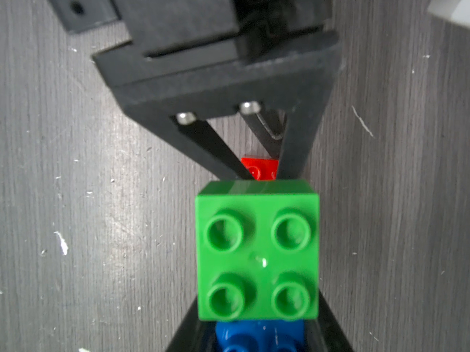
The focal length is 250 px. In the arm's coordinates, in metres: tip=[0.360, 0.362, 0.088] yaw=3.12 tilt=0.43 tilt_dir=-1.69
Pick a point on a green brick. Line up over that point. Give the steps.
Green brick: pixel (256, 249)
Where the gripper would land: (269, 293)
Error right in the picture: about -0.006 m
Error up in the picture: about 0.028 m
Picture right, in the arm's axes = (cos(yaw), sin(yaw)) = (cos(3.12), sin(3.12)) = (-1.000, 0.022)
Picture up, in the arm's axes = (-sin(yaw), cos(yaw)) = (-0.022, -1.000)
Move = error right * picture right + error up * picture up = -0.006 * (-1.000, 0.022) + 0.028 * (-0.022, -1.000) = (0.005, -0.028) m
Target = tip + move = (0.360, 0.362) + (0.005, -0.028) = (0.365, 0.334) m
Length of the move = sqrt(0.005^2 + (-0.028)^2) = 0.028 m
Lined up before moving (within 0.02 m)? 0.028 >= 0.02, so no
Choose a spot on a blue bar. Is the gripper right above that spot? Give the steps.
Blue bar: pixel (259, 345)
Where the gripper would land: (269, 293)
Error right in the picture: about -0.005 m
Error up in the picture: about -0.006 m
Picture right, in the arm's axes = (cos(yaw), sin(yaw)) = (cos(3.12), sin(3.12)) = (-1.000, 0.022)
Picture up, in the arm's axes = (-sin(yaw), cos(yaw)) = (-0.022, -1.000)
Move = error right * picture right + error up * picture up = -0.005 * (-1.000, 0.022) + (-0.006) * (-0.022, -1.000) = (0.005, 0.006) m
Target = tip + move = (0.360, 0.362) + (0.005, 0.006) = (0.365, 0.368) m
Length of the move = sqrt(0.005^2 + 0.006^2) = 0.008 m
Lined up (within 0.02 m)? 0.008 < 0.02, so yes
